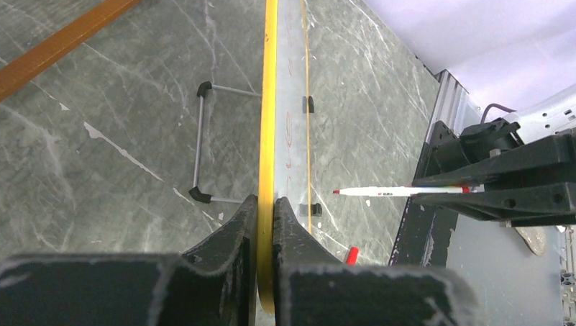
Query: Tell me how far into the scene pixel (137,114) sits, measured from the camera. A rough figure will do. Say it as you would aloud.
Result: three hundred fifty millimetres
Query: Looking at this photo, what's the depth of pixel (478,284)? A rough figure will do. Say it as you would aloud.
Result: five hundred seventy-three millimetres
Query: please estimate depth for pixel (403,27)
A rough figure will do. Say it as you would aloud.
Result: seven hundred fifty-one millimetres
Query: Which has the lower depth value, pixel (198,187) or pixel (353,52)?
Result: pixel (198,187)
